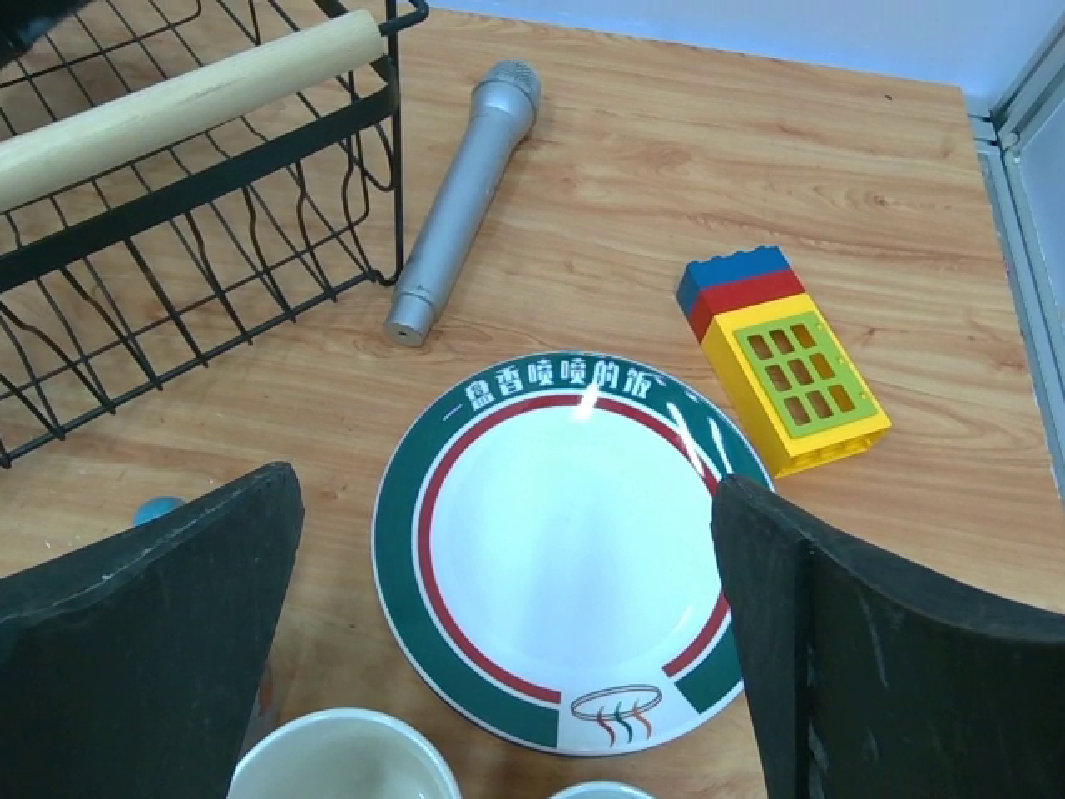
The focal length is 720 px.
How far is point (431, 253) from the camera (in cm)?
43.4
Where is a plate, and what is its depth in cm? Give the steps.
Pixel: (546, 575)
Edges: (535, 748), (593, 354)
Size in pixels = sqrt((593 - 535)^2 + (748 - 354)^2) = 398 px
Actual size: about 19.8 cm
Depth = focal length * actual size / size in pixels = 720 * 19.8 / 398 = 35.8 cm
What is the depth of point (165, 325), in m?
0.423
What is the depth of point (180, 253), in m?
0.449
